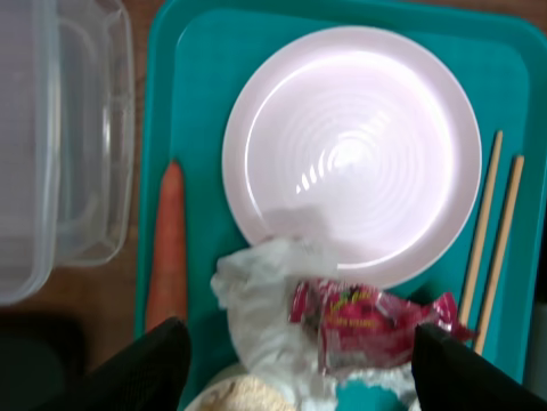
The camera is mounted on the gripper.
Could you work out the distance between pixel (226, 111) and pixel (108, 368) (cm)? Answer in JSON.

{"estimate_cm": 22.7}

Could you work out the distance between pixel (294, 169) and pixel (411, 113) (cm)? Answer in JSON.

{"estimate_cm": 9.7}

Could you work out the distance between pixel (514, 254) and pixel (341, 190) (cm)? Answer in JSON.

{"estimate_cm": 15.1}

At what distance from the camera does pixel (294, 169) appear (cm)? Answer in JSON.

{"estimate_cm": 27.4}

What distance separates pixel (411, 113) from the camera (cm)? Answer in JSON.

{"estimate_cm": 26.9}

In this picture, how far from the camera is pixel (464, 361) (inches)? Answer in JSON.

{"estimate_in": 2.7}

